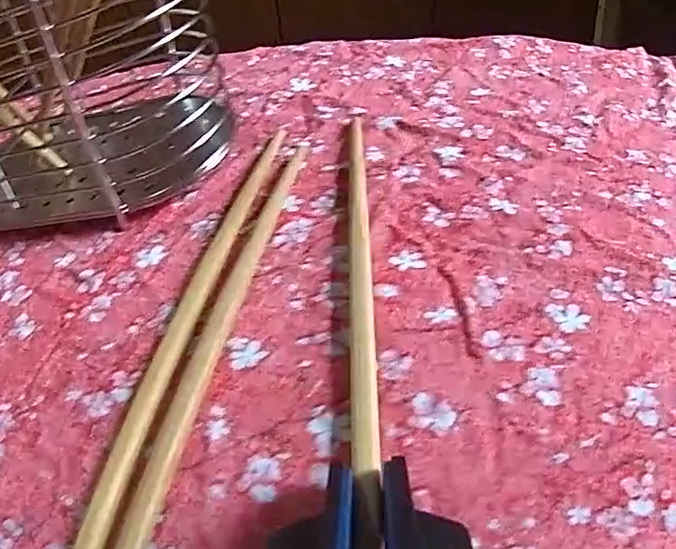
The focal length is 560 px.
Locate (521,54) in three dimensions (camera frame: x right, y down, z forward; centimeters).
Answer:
(10.2, -12.8, 29.0)

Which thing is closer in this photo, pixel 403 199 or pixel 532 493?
pixel 532 493

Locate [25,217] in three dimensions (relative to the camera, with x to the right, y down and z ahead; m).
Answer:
(-0.131, -0.027, 0.209)

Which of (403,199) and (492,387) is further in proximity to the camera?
(403,199)

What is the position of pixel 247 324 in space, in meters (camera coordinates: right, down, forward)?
(-0.027, 0.015, 0.166)

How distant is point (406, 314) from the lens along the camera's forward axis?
162mm

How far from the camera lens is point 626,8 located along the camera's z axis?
966 mm

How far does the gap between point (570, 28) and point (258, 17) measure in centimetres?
78.0

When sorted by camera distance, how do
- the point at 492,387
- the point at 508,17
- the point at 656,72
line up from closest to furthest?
the point at 492,387 → the point at 656,72 → the point at 508,17

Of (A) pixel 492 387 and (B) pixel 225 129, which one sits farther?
(B) pixel 225 129

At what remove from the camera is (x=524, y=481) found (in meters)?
0.121

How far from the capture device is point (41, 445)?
0.462 ft

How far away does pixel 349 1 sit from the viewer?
1.248m

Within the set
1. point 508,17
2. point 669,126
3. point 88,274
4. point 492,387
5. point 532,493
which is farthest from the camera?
point 508,17

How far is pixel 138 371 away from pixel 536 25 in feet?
4.611

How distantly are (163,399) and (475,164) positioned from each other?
5.66 inches

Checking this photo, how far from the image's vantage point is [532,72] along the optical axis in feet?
0.900

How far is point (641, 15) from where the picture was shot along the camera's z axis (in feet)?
2.967

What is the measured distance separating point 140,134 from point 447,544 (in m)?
0.217

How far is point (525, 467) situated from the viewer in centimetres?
12.4

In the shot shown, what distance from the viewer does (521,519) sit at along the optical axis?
0.115 m

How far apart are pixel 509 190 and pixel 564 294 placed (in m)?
0.054

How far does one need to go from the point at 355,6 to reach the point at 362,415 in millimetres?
1322
